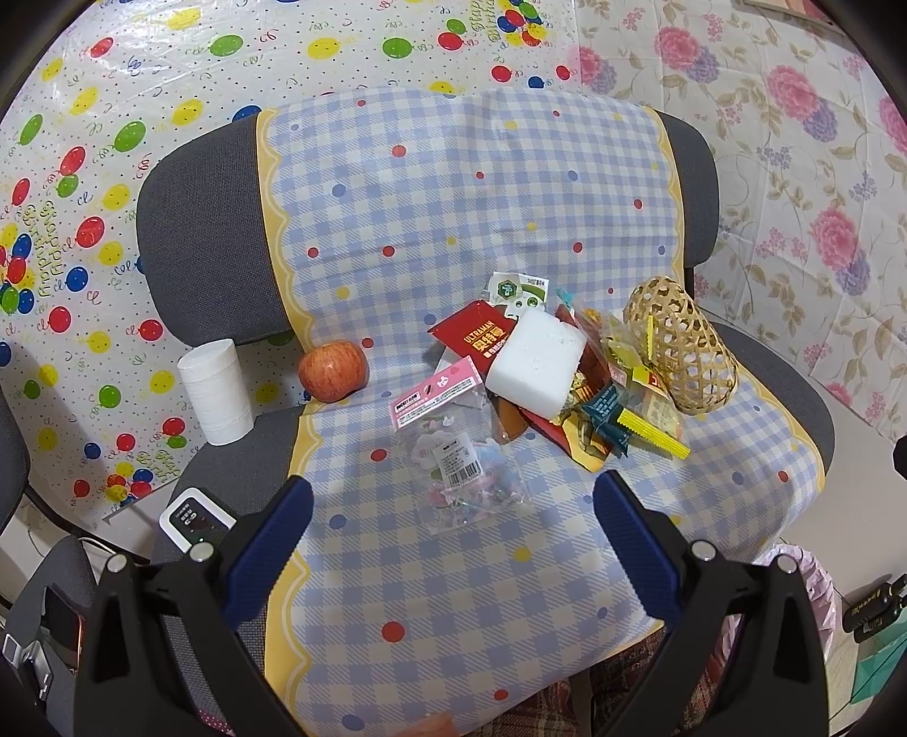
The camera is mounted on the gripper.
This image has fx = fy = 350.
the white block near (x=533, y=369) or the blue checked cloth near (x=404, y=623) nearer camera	The blue checked cloth.
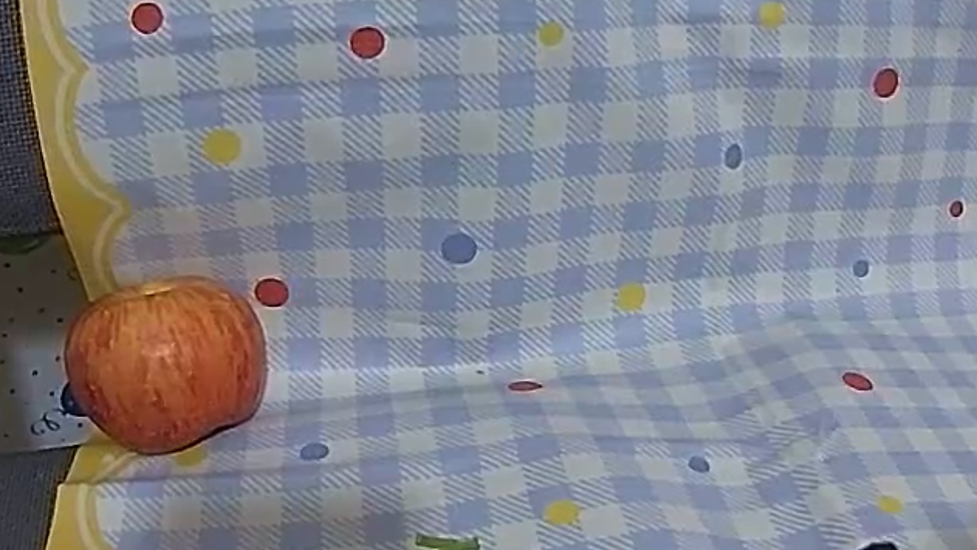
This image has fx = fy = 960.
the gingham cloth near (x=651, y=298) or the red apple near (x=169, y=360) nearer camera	The red apple.
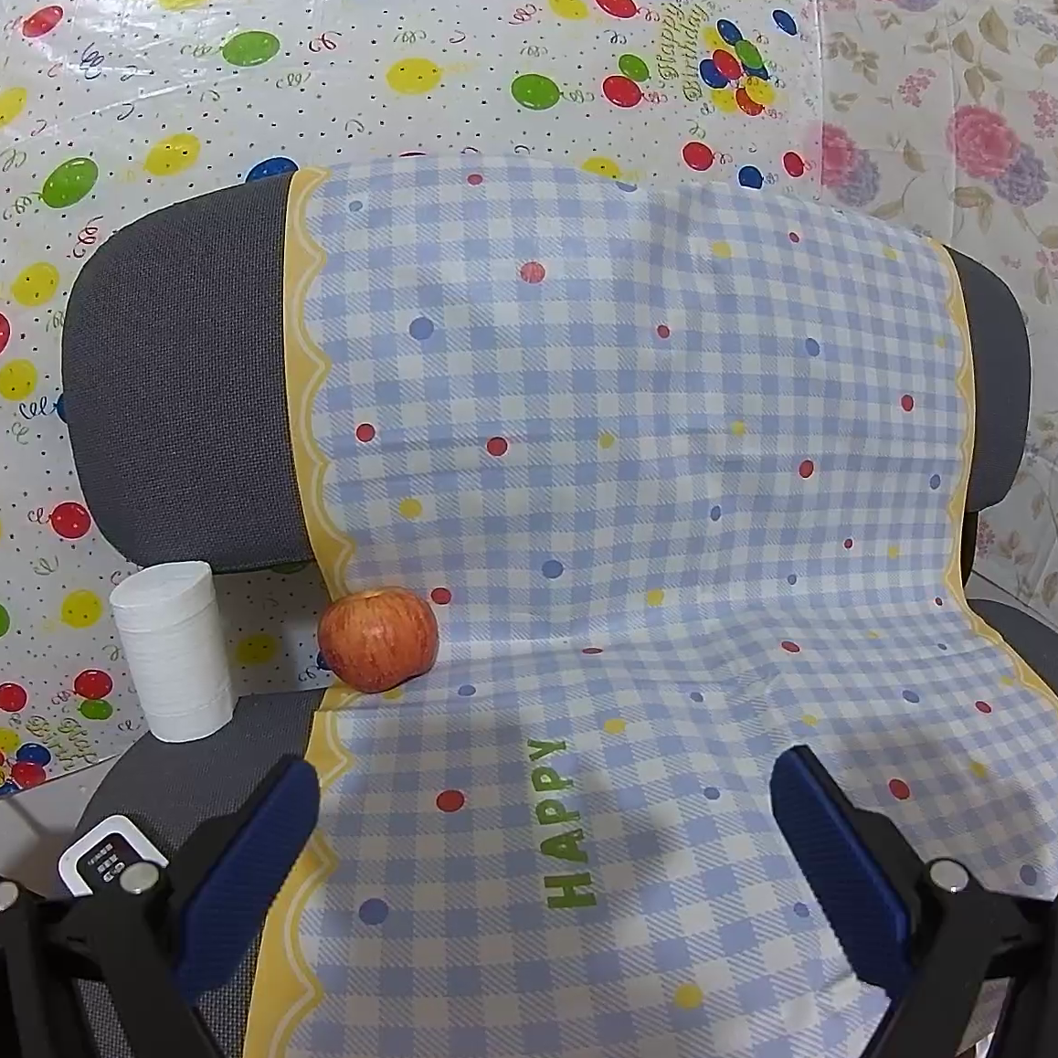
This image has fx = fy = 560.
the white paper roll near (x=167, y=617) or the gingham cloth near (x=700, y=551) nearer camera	The white paper roll.
